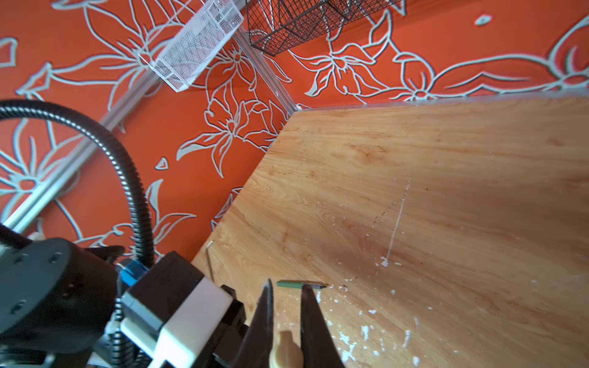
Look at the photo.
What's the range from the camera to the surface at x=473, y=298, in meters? 0.276
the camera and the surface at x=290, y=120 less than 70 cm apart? no
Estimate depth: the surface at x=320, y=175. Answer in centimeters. 57.9
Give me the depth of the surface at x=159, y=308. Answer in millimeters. 99
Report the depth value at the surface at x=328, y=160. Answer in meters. 0.591
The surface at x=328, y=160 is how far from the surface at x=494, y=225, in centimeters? 36.1
